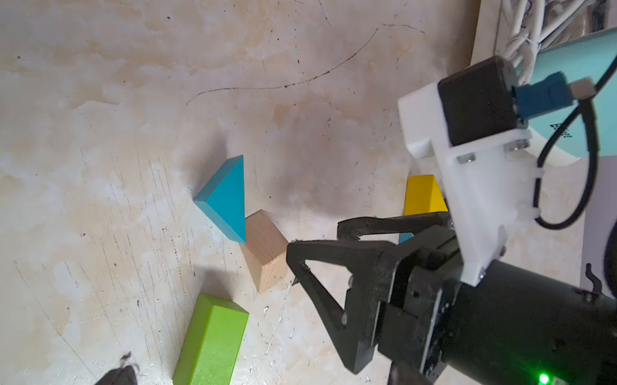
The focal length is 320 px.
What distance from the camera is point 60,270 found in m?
0.17

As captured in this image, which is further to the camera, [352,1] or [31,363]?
[352,1]

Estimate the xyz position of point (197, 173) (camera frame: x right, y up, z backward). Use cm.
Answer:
(-8.1, 1.3, -22.0)

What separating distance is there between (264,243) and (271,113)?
9.8 cm

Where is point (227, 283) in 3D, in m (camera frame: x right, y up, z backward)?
(-0.062, -0.065, -0.234)

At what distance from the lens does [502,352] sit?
14.8 centimetres

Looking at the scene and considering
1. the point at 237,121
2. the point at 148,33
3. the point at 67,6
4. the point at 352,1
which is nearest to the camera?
the point at 67,6

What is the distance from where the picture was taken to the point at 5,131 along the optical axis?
153mm

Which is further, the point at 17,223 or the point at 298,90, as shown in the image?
the point at 298,90

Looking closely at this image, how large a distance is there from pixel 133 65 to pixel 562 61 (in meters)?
0.37

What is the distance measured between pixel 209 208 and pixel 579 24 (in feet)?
1.21

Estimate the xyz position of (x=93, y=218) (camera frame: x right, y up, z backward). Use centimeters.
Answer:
(-13.3, -1.5, -17.8)

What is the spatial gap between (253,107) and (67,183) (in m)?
0.14

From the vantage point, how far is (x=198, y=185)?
220mm

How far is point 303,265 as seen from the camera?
0.687ft

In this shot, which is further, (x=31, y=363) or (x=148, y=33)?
(x=148, y=33)

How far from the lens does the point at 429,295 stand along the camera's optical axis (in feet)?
0.47

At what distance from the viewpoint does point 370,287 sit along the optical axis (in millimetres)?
159

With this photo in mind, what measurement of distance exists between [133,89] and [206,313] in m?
0.15

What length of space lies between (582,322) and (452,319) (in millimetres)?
44

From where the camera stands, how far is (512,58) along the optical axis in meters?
0.35

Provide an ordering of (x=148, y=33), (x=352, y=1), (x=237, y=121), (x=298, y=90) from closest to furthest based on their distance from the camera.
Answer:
(x=148, y=33)
(x=237, y=121)
(x=298, y=90)
(x=352, y=1)

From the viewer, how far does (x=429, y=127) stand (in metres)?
0.17
